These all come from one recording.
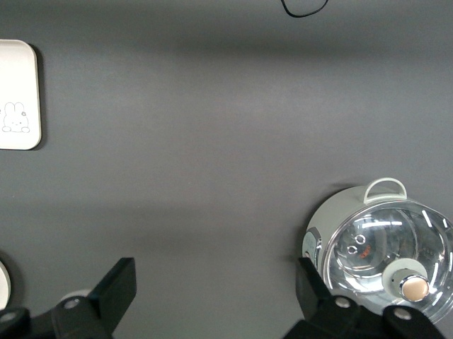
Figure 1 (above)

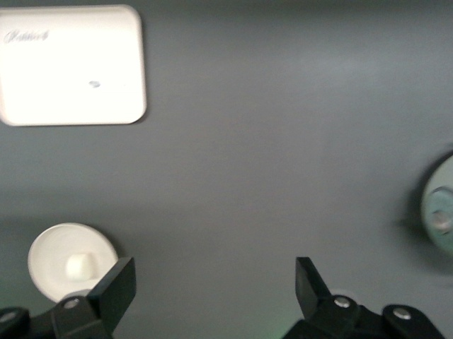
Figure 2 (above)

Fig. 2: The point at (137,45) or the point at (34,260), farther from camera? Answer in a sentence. Comparing how far the point at (137,45) and the point at (34,260) are from the camera, the farther is the point at (34,260).
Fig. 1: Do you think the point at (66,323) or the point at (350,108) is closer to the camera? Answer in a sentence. Looking at the point at (66,323) and the point at (350,108), what sits nearer the lens is the point at (66,323).
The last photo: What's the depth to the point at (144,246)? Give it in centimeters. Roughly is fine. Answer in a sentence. Seen from the camera, the point at (144,246) lies at a depth of 61 centimeters.
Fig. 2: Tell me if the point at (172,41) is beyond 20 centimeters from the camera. yes
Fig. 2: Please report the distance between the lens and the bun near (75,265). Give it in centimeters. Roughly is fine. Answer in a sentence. The camera sees the bun near (75,265) at a depth of 59 centimeters.
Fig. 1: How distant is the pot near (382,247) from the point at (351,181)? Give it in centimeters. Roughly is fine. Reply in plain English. Straight-line distance, the point at (351,181) to the pot near (382,247): 14 centimeters.
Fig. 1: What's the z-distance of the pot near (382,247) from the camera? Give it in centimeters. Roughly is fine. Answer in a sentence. The pot near (382,247) has a depth from the camera of 52 centimeters.
